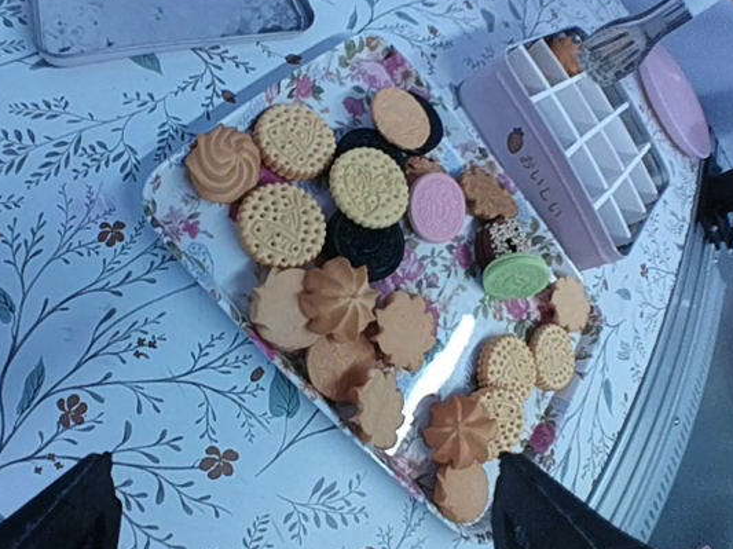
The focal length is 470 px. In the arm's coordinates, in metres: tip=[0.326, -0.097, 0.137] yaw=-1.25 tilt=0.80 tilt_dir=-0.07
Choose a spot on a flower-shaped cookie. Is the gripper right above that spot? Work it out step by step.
Flower-shaped cookie: pixel (337, 302)
Going straight down, the gripper lands at: (205, 425)
Offset right in the image ≈ 0.059 m
Offset up in the image ≈ 0.060 m
Image right, in the arm's axes = (cos(yaw), sin(yaw)) = (cos(-1.25), sin(-1.25)) = (0.315, -0.949)
Image up, in the arm's axes = (-sin(yaw), cos(yaw)) = (0.949, 0.315)
Move = offset right × image right + offset up × image up = 0.059 × (0.315, -0.949) + 0.060 × (0.949, 0.315) = (0.076, -0.037) m
Target = tip + move = (0.326, -0.097) + (0.076, -0.037) = (0.402, -0.134) m
Length of the move = √(0.076² + (-0.037)²) = 0.085 m
Lined up (within 0.02 m)? 0.085 ≥ 0.02, so no
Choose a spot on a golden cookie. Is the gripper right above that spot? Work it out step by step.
Golden cookie: pixel (367, 182)
Going straight down, the gripper lands at: (205, 425)
Offset right in the image ≈ 0.081 m
Offset up in the image ≈ 0.129 m
Image right, in the arm's axes = (cos(yaw), sin(yaw)) = (cos(-1.25), sin(-1.25)) = (0.315, -0.949)
Image up, in the arm's axes = (-sin(yaw), cos(yaw)) = (0.949, 0.315)
Move = offset right × image right + offset up × image up = 0.081 × (0.315, -0.949) + 0.129 × (0.949, 0.315) = (0.148, -0.036) m
Target = tip + move = (0.326, -0.097) + (0.148, -0.036) = (0.474, -0.133) m
Length of the move = √(0.148² + (-0.036)²) = 0.152 m
Lined up (within 0.02 m)? 0.152 ≥ 0.02, so no
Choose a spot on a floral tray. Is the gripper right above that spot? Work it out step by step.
Floral tray: pixel (195, 227)
Going straight down, the gripper lands at: (205, 425)
Offset right in the image ≈ -0.009 m
Offset up in the image ≈ 0.099 m
Image right, in the arm's axes = (cos(yaw), sin(yaw)) = (cos(-1.25), sin(-1.25)) = (0.315, -0.949)
Image up, in the arm's axes = (-sin(yaw), cos(yaw)) = (0.949, 0.315)
Move = offset right × image right + offset up × image up = -0.009 × (0.315, -0.949) + 0.099 × (0.949, 0.315) = (0.091, 0.040) m
Target = tip + move = (0.326, -0.097) + (0.091, 0.040) = (0.417, -0.057) m
Length of the move = √(0.091² + 0.040²) = 0.099 m
Lined up (within 0.02 m)? 0.099 ≥ 0.02, so no
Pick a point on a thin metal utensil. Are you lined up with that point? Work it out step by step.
Thin metal utensil: pixel (618, 47)
Going straight down, the gripper lands at: (205, 425)
Offset right in the image ≈ 0.291 m
Offset up in the image ≈ 0.264 m
Image right, in the arm's axes = (cos(yaw), sin(yaw)) = (cos(-1.25), sin(-1.25)) = (0.315, -0.949)
Image up, in the arm's axes = (-sin(yaw), cos(yaw)) = (0.949, 0.315)
Move = offset right × image right + offset up × image up = 0.291 × (0.315, -0.949) + 0.264 × (0.949, 0.315) = (0.342, -0.193) m
Target = tip + move = (0.326, -0.097) + (0.342, -0.193) = (0.668, -0.290) m
Length of the move = √(0.342² + (-0.193)²) = 0.393 m
Lined up (within 0.02 m)? 0.393 ≥ 0.02, so no
